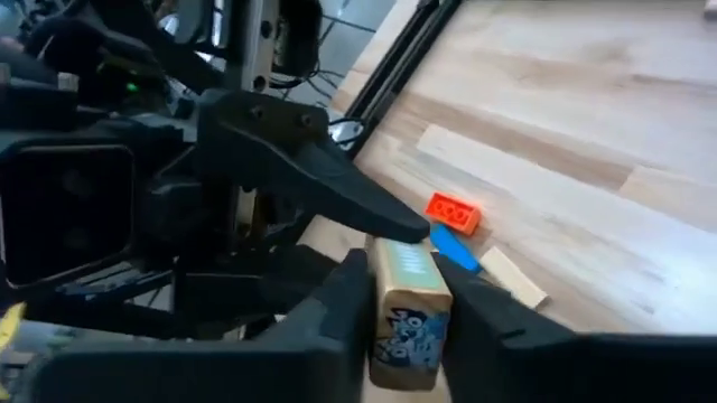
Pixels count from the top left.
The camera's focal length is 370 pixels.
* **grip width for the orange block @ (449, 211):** 0.032m
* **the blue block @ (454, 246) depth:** 0.410m
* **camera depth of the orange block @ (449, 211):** 0.423m
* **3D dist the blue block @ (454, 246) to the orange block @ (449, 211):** 0.042m
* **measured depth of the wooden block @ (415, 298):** 0.080m
